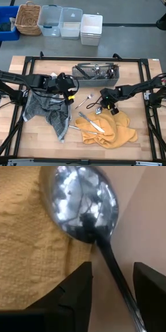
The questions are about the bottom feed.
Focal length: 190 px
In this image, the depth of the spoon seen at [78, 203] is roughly 0.101 meters.
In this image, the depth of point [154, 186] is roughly 0.115 meters.
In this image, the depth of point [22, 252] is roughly 0.107 meters.
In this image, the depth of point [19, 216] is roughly 0.106 meters.
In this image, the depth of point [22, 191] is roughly 0.107 meters.
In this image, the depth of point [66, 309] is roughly 0.059 meters.
